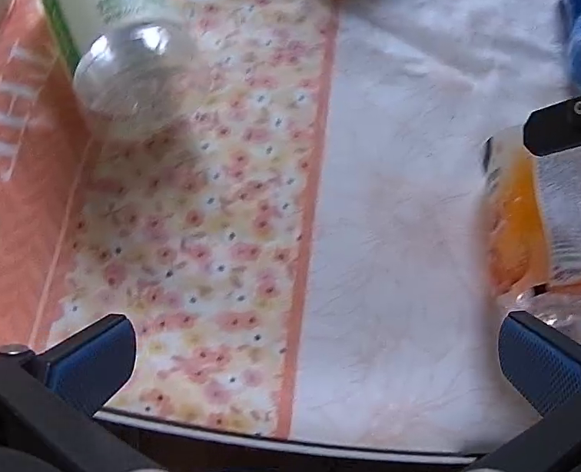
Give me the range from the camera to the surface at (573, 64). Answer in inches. It's 12.2in away.
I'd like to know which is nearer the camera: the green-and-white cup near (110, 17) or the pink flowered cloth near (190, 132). The green-and-white cup.
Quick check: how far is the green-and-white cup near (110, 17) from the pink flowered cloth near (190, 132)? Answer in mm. About 74mm apart.
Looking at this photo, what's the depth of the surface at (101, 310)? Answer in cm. Around 24.5cm.
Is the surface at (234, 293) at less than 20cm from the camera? No.
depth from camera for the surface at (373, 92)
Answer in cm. It's roughly 30.3cm from the lens.
